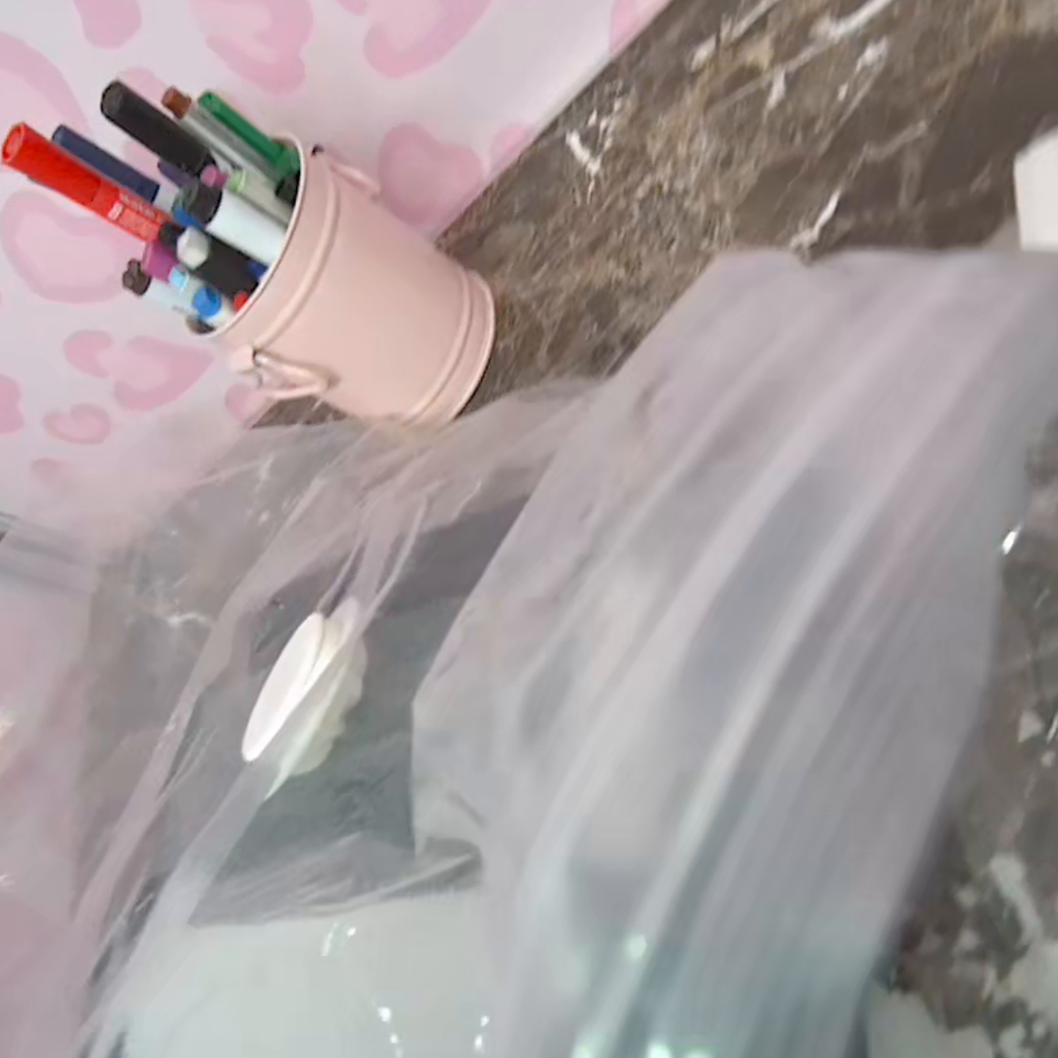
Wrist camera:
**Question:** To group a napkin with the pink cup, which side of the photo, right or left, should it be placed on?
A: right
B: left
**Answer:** B

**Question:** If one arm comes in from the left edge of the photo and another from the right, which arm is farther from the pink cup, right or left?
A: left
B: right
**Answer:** B

